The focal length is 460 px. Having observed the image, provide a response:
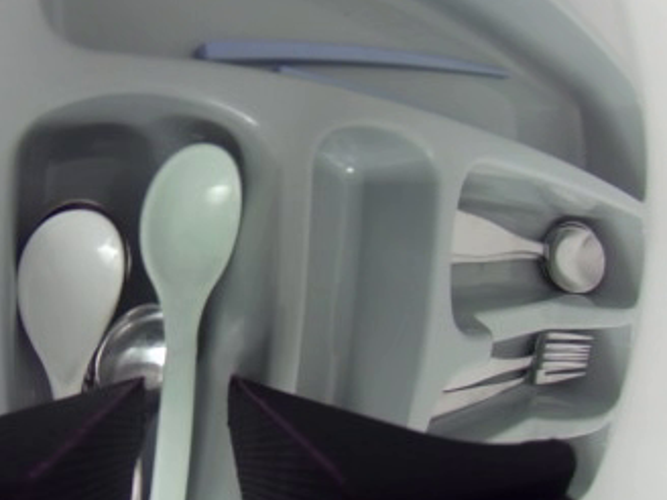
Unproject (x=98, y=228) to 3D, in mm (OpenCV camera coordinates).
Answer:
(-54, -5, 98)

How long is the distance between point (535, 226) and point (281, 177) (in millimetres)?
202

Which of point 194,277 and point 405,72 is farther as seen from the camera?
point 405,72

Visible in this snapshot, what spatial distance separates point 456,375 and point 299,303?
0.065 metres

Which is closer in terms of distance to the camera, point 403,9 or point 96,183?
point 96,183

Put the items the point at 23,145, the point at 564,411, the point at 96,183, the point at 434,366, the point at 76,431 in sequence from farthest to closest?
the point at 564,411, the point at 434,366, the point at 96,183, the point at 23,145, the point at 76,431

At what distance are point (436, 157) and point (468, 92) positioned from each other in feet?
0.344

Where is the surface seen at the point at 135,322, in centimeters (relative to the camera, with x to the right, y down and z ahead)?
(-4.9, 1.8, 10.7)

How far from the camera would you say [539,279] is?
0.261 m

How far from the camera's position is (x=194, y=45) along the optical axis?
12.5 centimetres

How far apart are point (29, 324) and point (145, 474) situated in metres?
0.059

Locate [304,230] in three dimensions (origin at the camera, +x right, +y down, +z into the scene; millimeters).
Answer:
(-7, -4, 105)

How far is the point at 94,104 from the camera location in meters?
0.081

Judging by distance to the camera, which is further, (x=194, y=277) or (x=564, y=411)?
(x=564, y=411)

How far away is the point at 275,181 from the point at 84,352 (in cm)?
6.4

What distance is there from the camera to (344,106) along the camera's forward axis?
0.108m

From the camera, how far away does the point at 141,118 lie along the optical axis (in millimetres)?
91

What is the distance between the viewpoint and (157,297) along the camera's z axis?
11.0cm

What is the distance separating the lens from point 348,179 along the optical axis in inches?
5.57

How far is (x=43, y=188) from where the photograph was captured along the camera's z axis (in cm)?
8.9

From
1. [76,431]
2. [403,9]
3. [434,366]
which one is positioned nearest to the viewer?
[76,431]

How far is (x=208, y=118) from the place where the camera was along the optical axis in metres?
0.094

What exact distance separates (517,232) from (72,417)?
22.9cm
